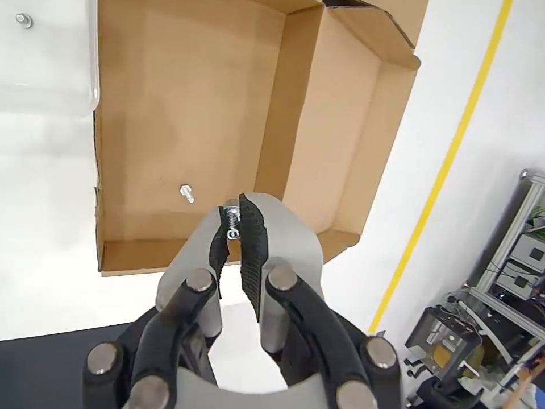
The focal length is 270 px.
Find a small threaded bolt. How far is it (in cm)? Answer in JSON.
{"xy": [233, 211], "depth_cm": 12.7}
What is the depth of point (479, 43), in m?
1.39
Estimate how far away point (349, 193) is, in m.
0.52
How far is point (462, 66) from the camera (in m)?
1.42
